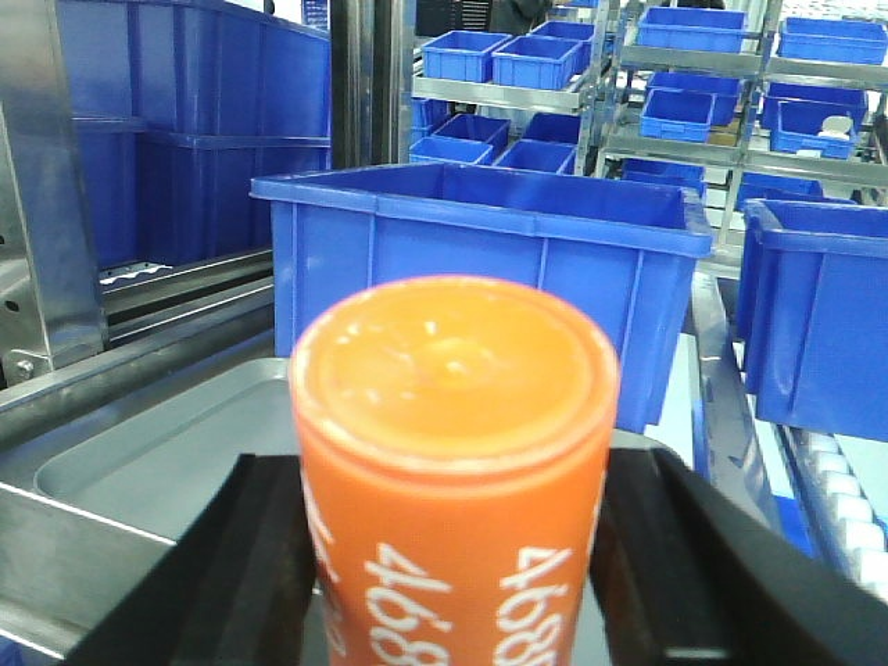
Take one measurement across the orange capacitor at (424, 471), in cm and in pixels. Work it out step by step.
True span ≈ 4.0 cm
Edges: (301, 471), (605, 471)
Span in pixels = 605 − 301 = 304 px
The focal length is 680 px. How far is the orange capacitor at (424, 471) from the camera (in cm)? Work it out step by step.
Distance from the camera = focal length × true span ÷ span in pixels = 680 × 4.0 ÷ 304 = 8.9 cm
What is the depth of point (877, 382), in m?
0.587
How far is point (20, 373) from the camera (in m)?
0.492
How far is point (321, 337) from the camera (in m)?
0.098
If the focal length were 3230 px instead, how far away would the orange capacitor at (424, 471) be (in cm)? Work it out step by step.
Distance from the camera = focal length × true span ÷ span in pixels = 3230 × 4.0 ÷ 304 = 42.5 cm
